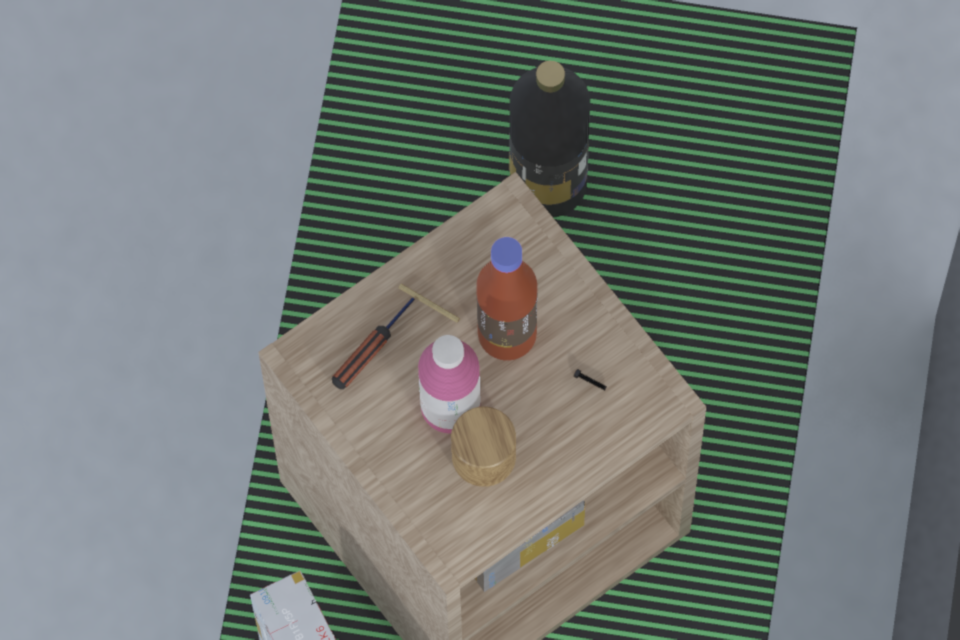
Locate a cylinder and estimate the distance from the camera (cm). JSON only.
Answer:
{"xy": [483, 446], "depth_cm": 418.7}

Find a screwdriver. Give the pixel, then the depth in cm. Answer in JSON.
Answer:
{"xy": [365, 352], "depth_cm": 426.9}

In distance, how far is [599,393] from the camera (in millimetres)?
4271

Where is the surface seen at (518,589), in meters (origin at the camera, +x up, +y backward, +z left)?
(-0.281, -4.416, -0.040)

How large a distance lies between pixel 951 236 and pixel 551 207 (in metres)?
1.156

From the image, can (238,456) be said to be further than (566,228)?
Yes

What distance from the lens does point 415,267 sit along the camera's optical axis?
4.319m

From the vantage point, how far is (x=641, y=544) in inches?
182.90

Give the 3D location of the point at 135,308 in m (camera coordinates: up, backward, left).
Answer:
(0.016, -5.749, 0.468)

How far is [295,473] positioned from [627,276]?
1.543 ft

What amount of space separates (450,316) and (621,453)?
22.5 cm

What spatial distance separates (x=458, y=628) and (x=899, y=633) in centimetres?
118.4

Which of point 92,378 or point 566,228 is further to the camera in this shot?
point 92,378

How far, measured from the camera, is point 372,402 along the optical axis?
14.009ft

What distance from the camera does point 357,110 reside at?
15.887ft

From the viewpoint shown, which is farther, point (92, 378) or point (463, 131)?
point (92, 378)

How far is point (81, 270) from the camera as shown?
227.09 inches

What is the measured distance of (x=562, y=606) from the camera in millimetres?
4622

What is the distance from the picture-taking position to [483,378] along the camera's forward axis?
427.8cm
